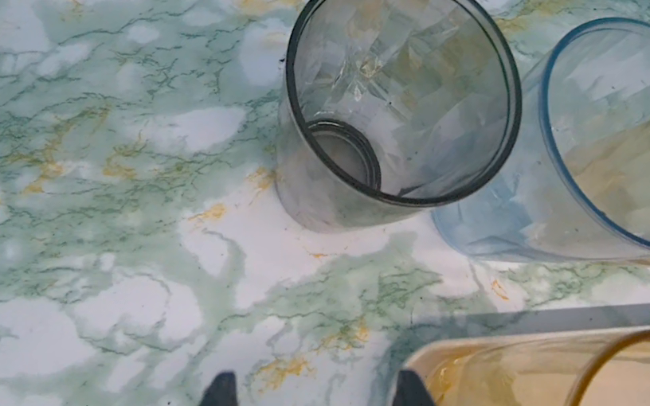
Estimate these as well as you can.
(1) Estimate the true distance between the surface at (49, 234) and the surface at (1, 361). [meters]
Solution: 0.06 meters
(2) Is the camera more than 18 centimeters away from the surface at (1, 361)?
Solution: yes
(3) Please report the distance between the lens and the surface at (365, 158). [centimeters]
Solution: 33 centimeters
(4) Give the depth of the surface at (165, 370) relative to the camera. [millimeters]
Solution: 285 millimeters
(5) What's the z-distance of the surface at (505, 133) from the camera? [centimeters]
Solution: 19 centimeters
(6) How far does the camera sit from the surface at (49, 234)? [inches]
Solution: 11 inches
